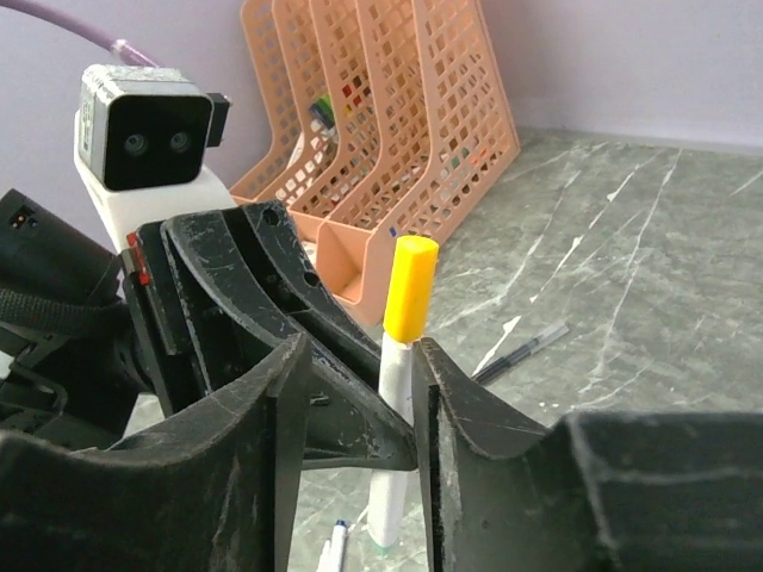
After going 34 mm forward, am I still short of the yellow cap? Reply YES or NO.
NO
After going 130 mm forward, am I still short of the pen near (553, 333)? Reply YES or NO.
YES
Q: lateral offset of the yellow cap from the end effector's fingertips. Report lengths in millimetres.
right 15 mm
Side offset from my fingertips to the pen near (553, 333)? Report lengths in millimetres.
right 160 mm
